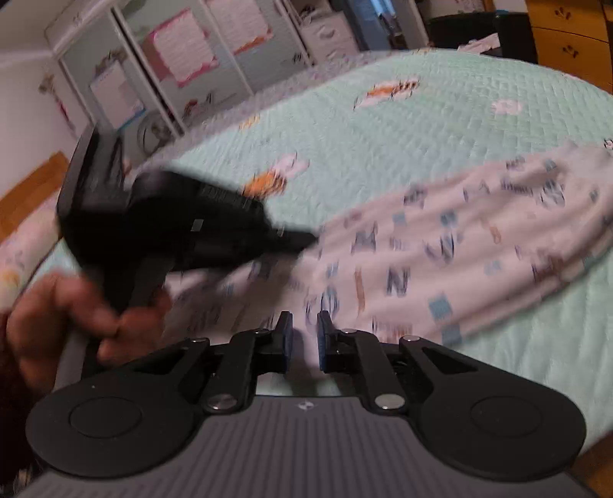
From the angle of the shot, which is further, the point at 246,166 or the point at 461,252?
the point at 246,166

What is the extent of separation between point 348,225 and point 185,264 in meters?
0.120

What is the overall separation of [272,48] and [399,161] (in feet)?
7.863

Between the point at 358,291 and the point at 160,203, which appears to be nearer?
the point at 160,203

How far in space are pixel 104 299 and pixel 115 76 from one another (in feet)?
9.630

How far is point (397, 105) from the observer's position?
383 millimetres

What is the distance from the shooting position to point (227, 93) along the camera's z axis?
2.160m

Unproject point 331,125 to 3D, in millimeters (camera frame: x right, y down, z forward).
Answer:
(36, -200, 420)

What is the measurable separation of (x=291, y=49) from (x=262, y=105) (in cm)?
155.2

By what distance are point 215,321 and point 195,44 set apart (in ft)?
8.580

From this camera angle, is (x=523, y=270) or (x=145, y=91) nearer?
(x=523, y=270)

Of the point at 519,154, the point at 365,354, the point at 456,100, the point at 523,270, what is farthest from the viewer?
the point at 456,100

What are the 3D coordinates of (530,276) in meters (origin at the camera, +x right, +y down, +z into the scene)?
(0.111, 0.012, 0.111)

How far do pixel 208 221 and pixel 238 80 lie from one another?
250.6 centimetres

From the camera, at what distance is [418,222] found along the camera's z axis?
17.2 centimetres

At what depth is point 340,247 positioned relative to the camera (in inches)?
7.46

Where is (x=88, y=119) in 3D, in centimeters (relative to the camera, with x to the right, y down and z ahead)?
(-221.6, -133.2, 200.5)

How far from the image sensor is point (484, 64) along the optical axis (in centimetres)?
39.6

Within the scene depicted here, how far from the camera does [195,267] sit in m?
0.206

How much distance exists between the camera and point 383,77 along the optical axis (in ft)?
1.848

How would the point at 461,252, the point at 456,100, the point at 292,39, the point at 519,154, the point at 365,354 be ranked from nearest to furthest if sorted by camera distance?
the point at 365,354, the point at 461,252, the point at 519,154, the point at 456,100, the point at 292,39

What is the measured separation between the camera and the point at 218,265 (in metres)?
0.213

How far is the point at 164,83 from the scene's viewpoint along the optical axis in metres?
2.003
